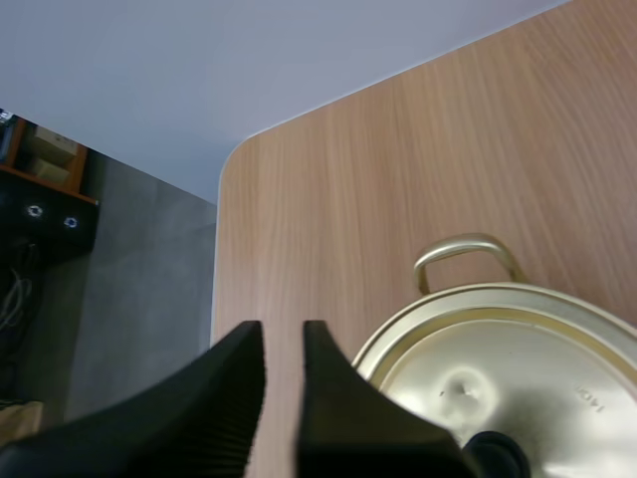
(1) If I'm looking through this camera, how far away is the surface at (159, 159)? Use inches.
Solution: It's about 18.5in away.
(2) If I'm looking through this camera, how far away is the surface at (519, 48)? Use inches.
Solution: It's about 12.2in away.
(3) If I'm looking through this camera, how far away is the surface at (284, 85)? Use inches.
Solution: It's about 14.6in away.
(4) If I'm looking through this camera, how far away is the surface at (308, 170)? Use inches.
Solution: It's about 15.0in away.
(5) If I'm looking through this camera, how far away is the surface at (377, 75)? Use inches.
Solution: It's about 14.4in away.
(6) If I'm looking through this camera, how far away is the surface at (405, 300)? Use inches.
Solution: It's about 11.6in away.
